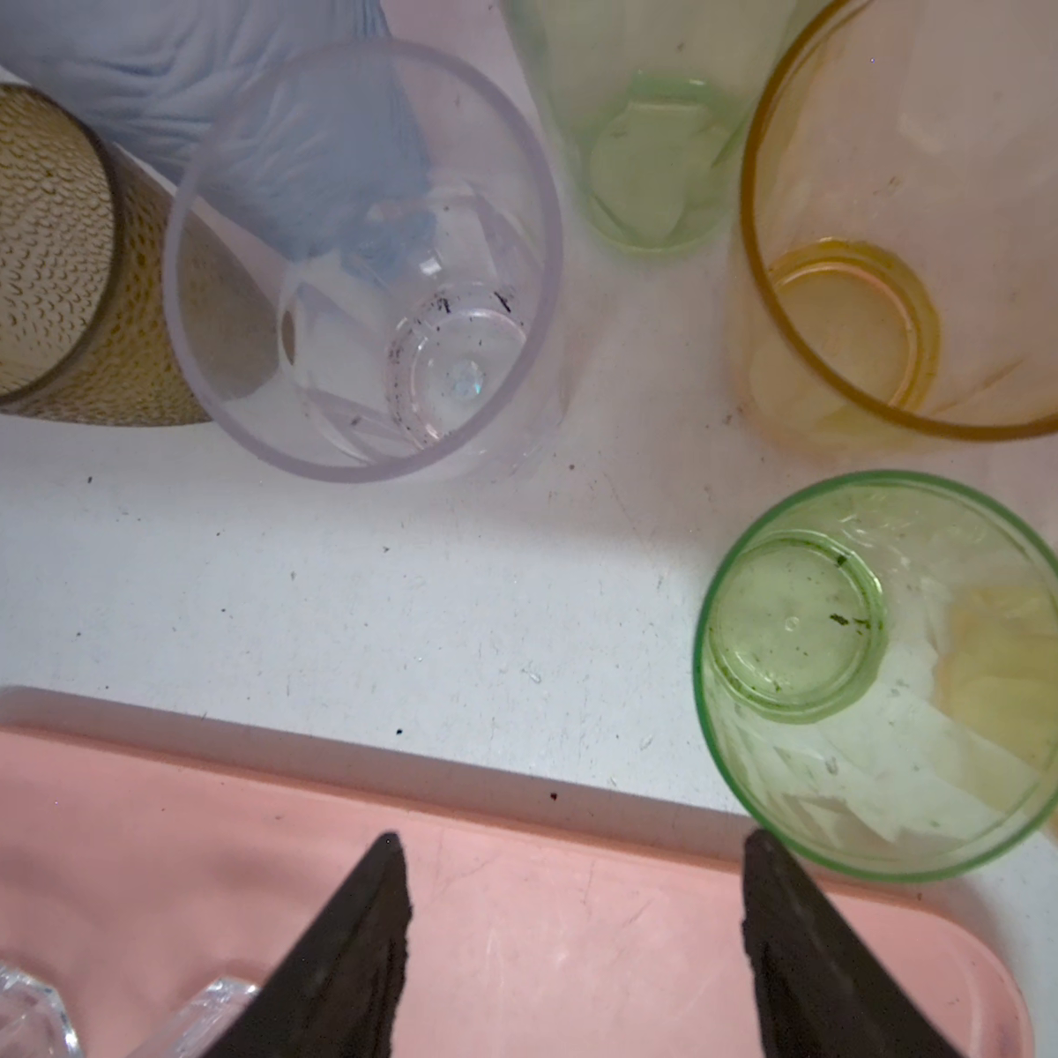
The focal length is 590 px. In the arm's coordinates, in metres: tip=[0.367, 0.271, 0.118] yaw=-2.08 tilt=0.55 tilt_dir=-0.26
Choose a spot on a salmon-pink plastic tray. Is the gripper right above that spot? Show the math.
Salmon-pink plastic tray: at (136, 872)
Where the gripper would land: (604, 708)
Offset right in the picture ≈ -0.168 m
Offset up in the picture ≈ -0.060 m
Picture right, in the arm's axes = (cos(yaw), sin(yaw)) = (cos(-2.08), sin(-2.08)) = (-0.487, -0.873)
Picture up, in the arm's axes = (-sin(yaw), cos(yaw)) = (0.873, -0.487)
Move = offset right * picture right + offset up * picture up = -0.168 * (-0.487, -0.873) + (-0.060) * (0.873, -0.487) = (0.029, 0.176) m
Goal = tip + move = (0.367, 0.271) + (0.029, 0.176) = (0.396, 0.447) m
Length of the move = sqrt(0.029^2 + 0.176^2) = 0.178 m
Lined up (within 0.02 m)? 0.178 >= 0.02, so no
